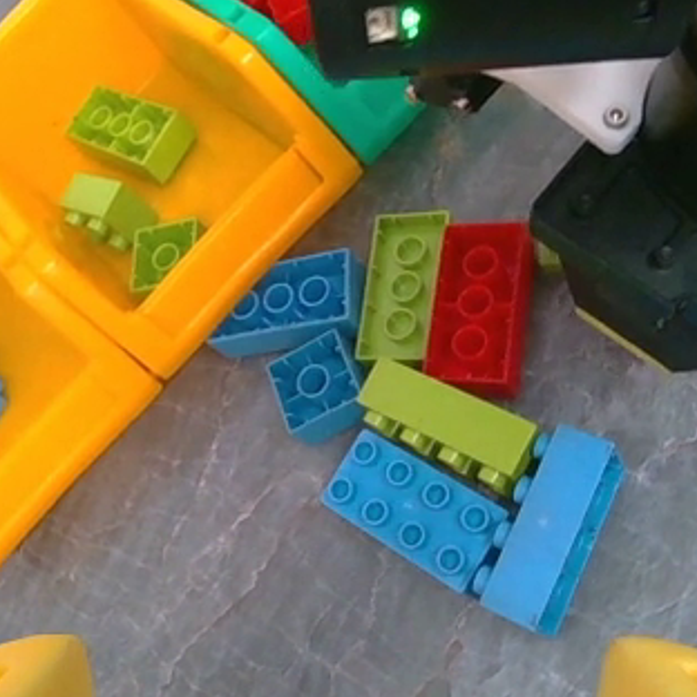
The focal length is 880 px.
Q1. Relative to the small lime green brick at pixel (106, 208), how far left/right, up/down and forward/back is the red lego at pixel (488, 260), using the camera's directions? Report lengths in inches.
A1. right by 6.3 inches; down by 1.2 inches; back by 2.7 inches

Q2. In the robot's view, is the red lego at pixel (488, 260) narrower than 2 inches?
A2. yes

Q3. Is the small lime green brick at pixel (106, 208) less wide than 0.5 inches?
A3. no

